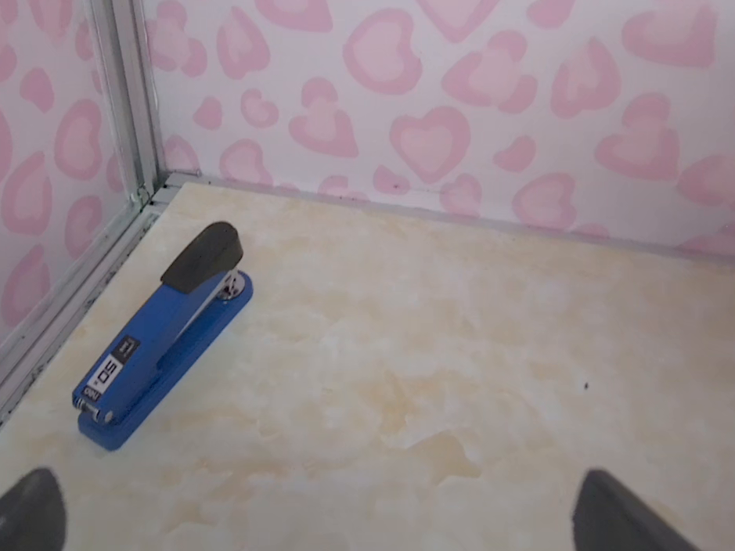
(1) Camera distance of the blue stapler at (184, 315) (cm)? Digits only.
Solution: 34.4
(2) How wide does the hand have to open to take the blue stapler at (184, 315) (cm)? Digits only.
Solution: 5.3
